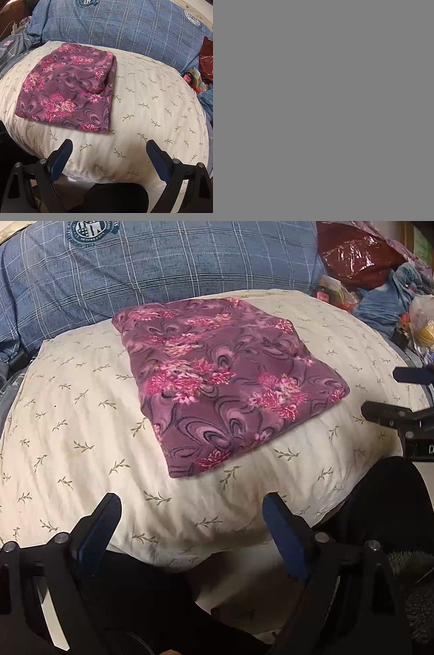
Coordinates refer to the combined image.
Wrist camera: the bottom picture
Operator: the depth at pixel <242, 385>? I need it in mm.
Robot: 176
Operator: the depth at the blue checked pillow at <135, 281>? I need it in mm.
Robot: 361
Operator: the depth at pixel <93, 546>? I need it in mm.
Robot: 66
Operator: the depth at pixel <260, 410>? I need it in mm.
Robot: 172
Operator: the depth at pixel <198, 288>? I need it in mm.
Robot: 424
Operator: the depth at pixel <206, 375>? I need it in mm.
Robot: 174
